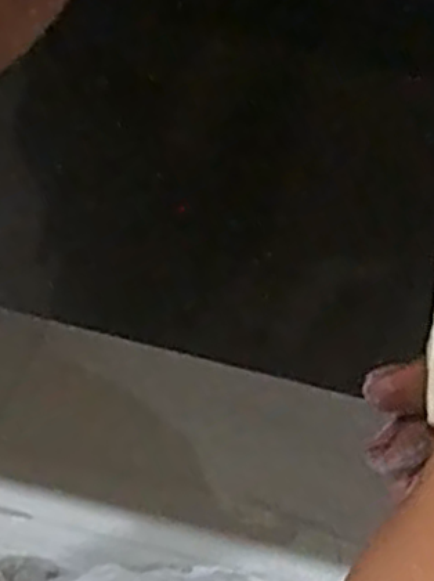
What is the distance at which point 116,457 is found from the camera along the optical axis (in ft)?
3.42

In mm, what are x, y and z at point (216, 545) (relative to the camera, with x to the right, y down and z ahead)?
(0, 272, 964)

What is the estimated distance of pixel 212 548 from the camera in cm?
96.2

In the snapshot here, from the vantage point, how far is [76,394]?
107.6 cm

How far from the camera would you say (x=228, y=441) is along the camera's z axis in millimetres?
1022

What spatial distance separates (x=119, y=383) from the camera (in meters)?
1.07

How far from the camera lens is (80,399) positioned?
1074mm

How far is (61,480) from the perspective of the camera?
3.404 ft

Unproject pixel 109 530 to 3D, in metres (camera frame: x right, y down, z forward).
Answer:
(-0.115, 0.262, 0.996)

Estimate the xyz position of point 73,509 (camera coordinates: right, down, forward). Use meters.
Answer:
(-0.157, 0.243, 1.014)

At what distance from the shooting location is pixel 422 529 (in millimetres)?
222

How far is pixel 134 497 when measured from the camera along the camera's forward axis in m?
1.02
